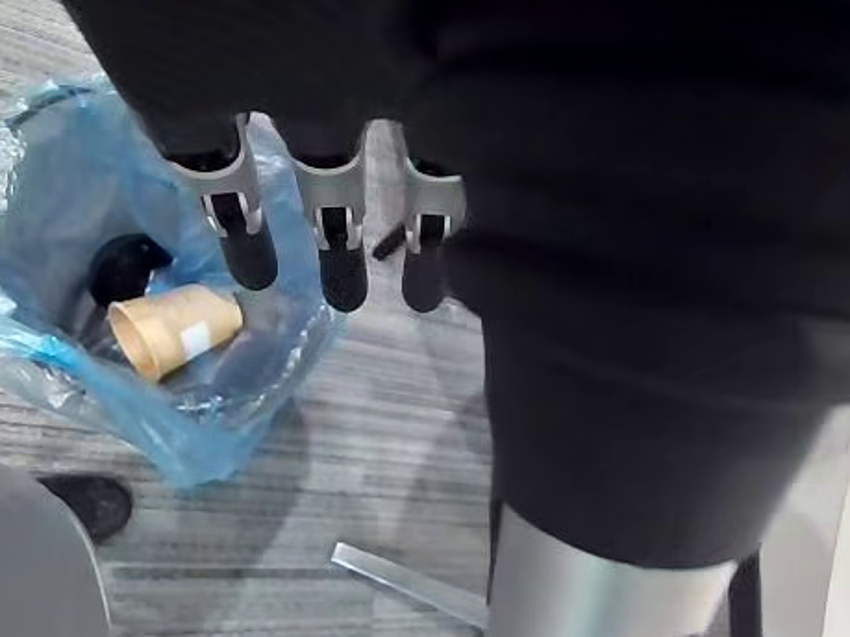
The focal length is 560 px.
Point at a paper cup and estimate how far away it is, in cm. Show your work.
Location: (175, 330)
Edge pixels: (164, 295), (195, 356)
Size in pixels = sqrt((195 - 164)**2 + (356 - 295)**2) = 68 px
True size ~ 6.5 cm
Depth = focal length * true size / size in pixels = 560 * 6.5 / 68 = 53.5 cm
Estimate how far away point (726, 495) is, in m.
0.061
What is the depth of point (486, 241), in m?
0.063
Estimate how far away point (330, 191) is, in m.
0.151
